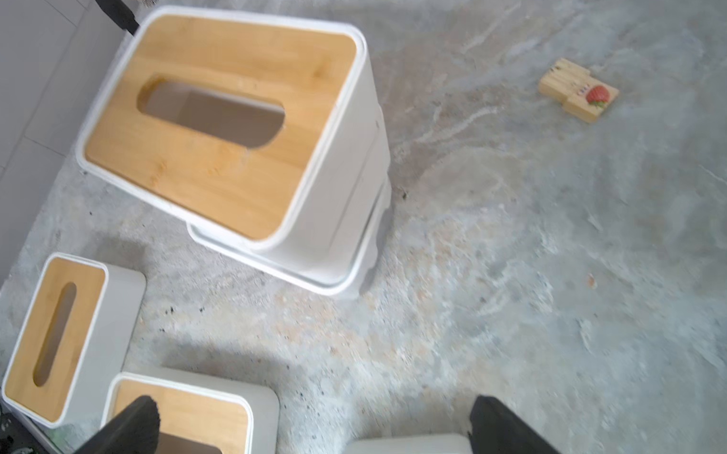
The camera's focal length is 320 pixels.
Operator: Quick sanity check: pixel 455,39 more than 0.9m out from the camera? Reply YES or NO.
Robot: NO
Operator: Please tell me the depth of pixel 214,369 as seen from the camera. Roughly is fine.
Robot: 0.36m
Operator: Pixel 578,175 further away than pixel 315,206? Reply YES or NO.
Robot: YES
